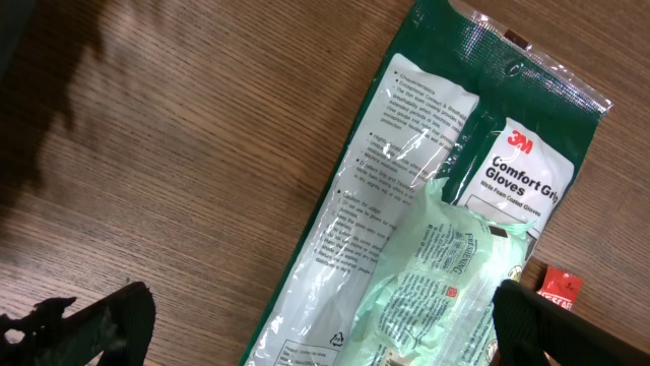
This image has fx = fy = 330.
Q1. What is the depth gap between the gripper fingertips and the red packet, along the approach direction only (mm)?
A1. 81 millimetres

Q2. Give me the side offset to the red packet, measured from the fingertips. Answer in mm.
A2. 145 millimetres to the right

